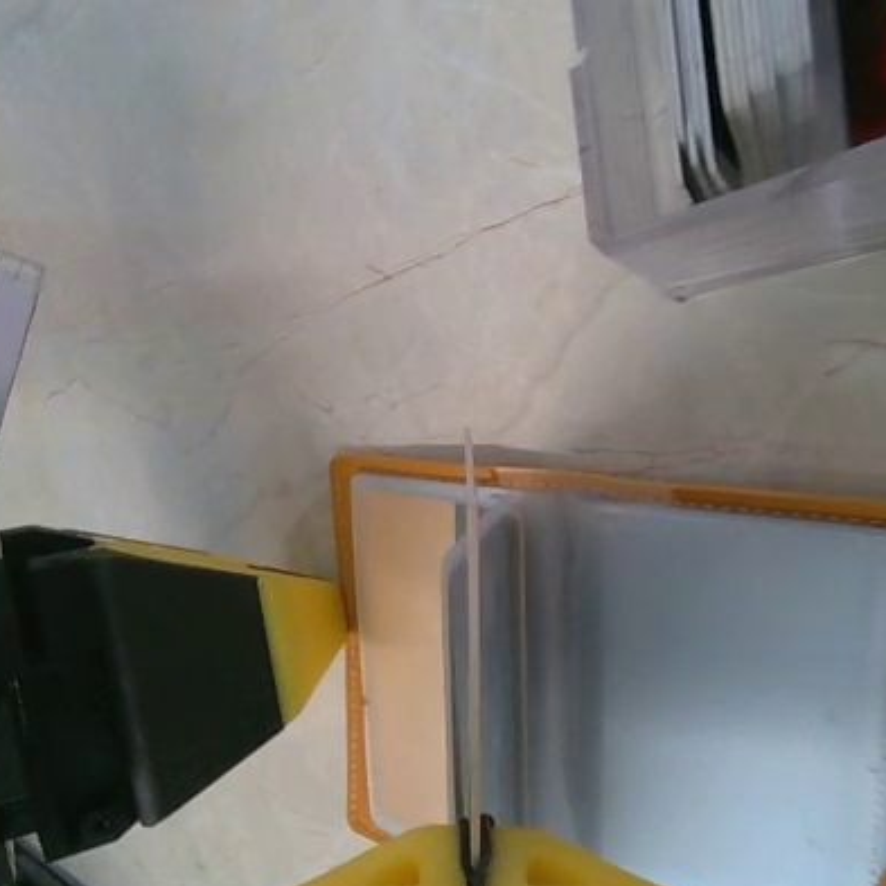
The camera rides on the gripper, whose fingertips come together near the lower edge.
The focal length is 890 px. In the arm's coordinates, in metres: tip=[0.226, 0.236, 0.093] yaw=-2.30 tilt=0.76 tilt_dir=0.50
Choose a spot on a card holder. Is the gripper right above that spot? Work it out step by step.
Card holder: at (760, 697)
Going straight down, the gripper lands at: (790, 667)
Gap right in the image ≈ -0.005 m
Gap up in the image ≈ -0.007 m
Image right, in the arm's axes = (cos(yaw), sin(yaw)) = (cos(-2.30), sin(-2.30)) = (-0.666, -0.746)
Image up, in the arm's axes = (-sin(yaw), cos(yaw)) = (0.746, -0.666)
Move = gap right · image right + gap up · image up = -0.005 · (-0.666, -0.746) + (-0.007) · (0.746, -0.666) = (-0.002, 0.008) m
Target = tip + move = (0.226, 0.236) + (-0.002, 0.008) = (0.224, 0.244) m
Distance to move = √((-0.002)² + 0.008²) = 0.008 m
Lined up (within 0.02 m)? 0.008 < 0.02, so yes
